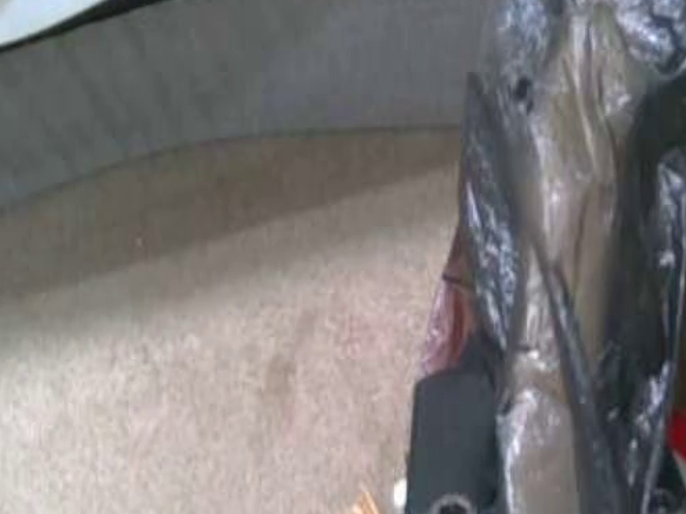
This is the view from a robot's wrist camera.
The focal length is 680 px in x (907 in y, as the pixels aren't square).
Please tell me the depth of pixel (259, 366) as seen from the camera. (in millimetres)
Maybe 635mm.
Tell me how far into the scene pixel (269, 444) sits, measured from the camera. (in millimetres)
Around 600mm.
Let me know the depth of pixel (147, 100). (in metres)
Estimated at 0.722m.
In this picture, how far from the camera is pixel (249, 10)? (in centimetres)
Maybe 63.6cm.
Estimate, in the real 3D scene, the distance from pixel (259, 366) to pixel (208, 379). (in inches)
roughly 1.9in
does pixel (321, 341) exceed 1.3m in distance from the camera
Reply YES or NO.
NO
